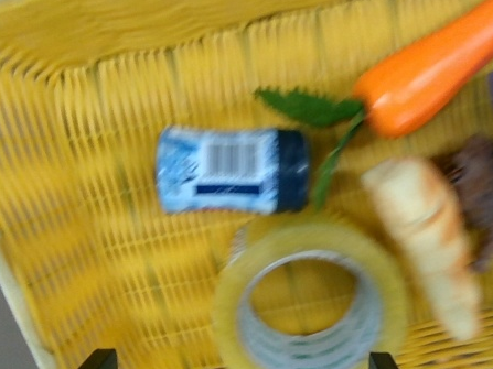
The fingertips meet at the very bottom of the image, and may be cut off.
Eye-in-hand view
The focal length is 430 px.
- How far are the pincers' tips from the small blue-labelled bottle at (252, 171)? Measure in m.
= 0.094
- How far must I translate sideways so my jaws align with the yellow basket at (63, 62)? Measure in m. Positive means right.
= -0.103
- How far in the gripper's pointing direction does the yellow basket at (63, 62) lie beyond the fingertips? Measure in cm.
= 8.1
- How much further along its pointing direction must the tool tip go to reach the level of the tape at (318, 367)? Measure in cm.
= 9.1
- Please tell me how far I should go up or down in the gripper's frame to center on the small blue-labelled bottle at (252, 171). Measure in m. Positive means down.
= -0.071
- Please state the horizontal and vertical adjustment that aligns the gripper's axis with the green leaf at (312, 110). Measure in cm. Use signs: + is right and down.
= 3.2, -10.4
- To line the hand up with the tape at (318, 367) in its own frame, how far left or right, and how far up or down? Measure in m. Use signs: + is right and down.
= 0.038, 0.050
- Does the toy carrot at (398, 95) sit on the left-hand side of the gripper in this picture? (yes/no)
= no
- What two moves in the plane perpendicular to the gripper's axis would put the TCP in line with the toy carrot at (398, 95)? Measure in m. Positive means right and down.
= 0.075, -0.110
